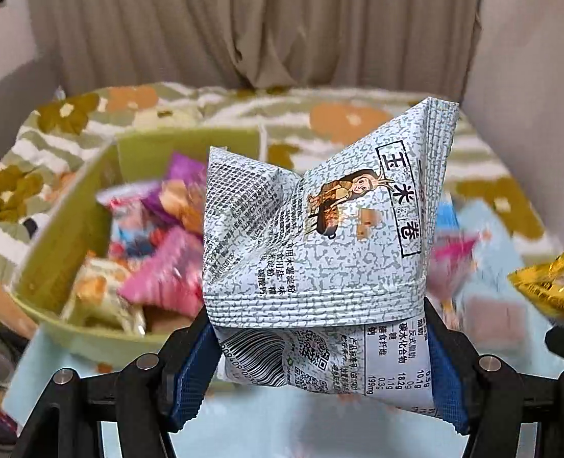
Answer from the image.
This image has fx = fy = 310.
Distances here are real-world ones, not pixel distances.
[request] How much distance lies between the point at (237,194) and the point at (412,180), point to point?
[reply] 5.8 cm.
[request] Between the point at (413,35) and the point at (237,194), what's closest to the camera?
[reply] The point at (237,194).
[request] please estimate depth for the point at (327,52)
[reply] 121.8 cm.
